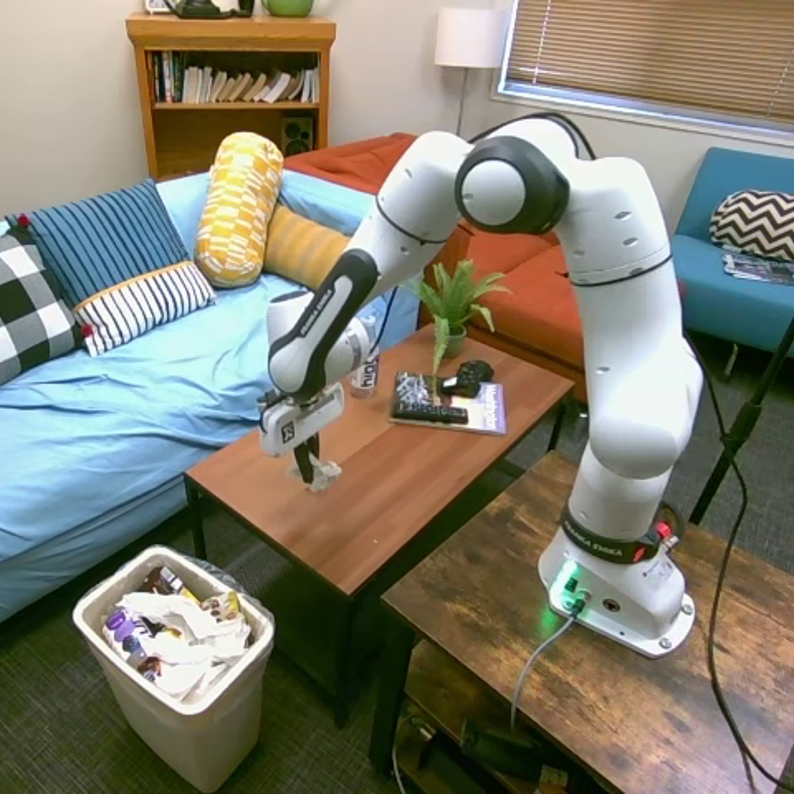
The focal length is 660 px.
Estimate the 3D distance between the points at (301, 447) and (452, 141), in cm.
56.5
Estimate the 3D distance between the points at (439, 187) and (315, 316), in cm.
23.5
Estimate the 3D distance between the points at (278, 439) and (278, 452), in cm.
2.3
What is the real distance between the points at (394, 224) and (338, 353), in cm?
21.6
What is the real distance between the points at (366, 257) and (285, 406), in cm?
33.6
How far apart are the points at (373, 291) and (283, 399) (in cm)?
29.4
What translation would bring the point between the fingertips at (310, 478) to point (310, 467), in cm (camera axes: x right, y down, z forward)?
0.0, -2.4, -2.7
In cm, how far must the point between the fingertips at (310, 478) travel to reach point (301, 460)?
4.9
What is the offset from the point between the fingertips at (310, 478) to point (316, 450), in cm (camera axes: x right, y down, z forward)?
1.2, -5.3, -1.9
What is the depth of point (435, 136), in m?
0.80
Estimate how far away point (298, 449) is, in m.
1.16
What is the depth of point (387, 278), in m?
0.87
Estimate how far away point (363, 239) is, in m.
0.87
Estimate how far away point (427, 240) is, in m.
0.85
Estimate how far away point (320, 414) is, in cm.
116.2
